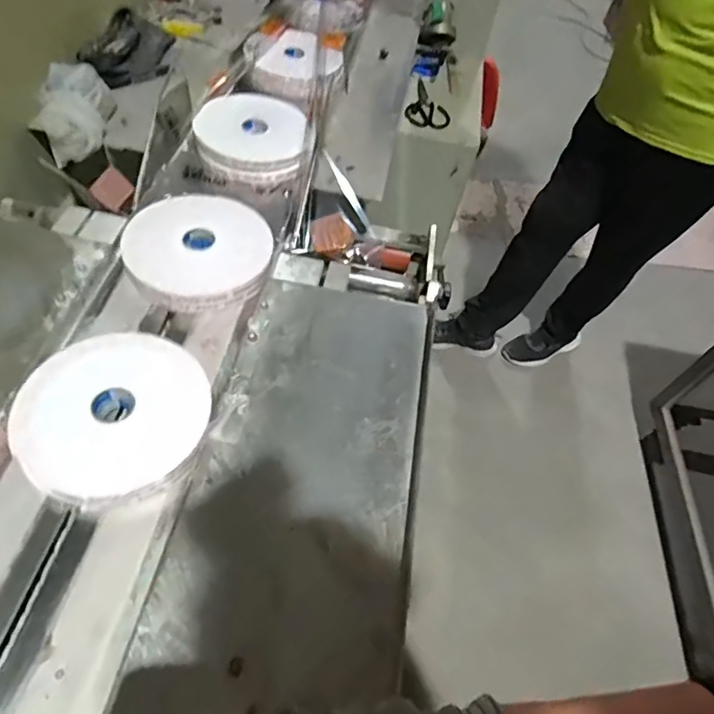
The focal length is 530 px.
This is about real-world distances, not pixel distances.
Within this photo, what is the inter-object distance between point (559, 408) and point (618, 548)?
408 millimetres

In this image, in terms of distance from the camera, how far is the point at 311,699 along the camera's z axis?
41.4cm

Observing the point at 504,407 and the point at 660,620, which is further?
the point at 504,407

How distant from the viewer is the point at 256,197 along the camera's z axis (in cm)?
80.7

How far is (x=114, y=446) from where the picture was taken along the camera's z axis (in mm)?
519

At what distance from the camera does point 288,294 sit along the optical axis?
64.3cm

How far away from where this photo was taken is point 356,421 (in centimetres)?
56.8

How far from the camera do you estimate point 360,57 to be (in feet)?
3.509

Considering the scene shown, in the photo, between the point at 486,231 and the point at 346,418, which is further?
the point at 486,231

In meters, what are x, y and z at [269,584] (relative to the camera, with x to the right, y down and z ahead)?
(-0.076, 0.198, 0.460)

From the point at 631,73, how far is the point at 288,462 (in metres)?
1.000

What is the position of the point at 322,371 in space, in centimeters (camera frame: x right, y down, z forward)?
(-3.8, 1.6, 59.2)

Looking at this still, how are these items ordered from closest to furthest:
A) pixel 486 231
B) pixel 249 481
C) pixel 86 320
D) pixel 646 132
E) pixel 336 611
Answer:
pixel 336 611
pixel 249 481
pixel 86 320
pixel 646 132
pixel 486 231

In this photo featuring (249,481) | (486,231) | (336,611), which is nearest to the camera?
(336,611)

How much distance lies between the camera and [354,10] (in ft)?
3.553

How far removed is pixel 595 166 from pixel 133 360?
1.120 meters

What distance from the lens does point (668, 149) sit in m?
1.053

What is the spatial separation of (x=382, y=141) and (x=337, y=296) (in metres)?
0.383

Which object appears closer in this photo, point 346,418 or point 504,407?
point 346,418

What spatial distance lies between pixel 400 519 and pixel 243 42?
904 millimetres

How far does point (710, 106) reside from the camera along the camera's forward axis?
96.5 cm

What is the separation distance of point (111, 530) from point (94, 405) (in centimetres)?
12.5

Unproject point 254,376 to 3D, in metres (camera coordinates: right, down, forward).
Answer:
(-0.112, 0.022, 0.577)
